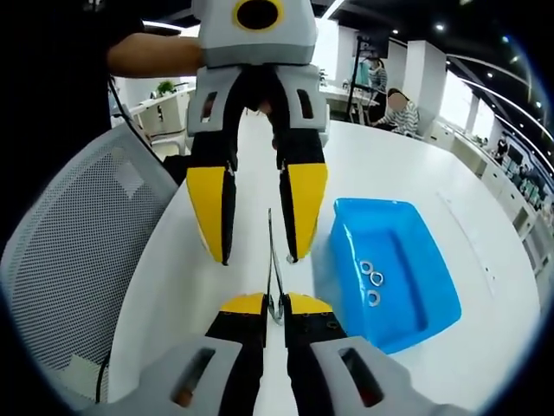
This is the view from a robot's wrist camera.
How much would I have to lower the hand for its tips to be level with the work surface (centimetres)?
4.7 cm
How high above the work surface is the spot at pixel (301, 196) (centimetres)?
12.3 cm
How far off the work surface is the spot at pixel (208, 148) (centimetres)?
14.2 cm
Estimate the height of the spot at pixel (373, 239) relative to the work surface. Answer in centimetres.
0.0 cm
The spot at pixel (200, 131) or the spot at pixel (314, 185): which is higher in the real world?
The spot at pixel (200, 131)
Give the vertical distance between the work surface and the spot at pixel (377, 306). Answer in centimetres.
0.0 cm
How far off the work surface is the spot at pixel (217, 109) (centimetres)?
15.8 cm
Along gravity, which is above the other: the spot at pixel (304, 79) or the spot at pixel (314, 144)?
The spot at pixel (304, 79)
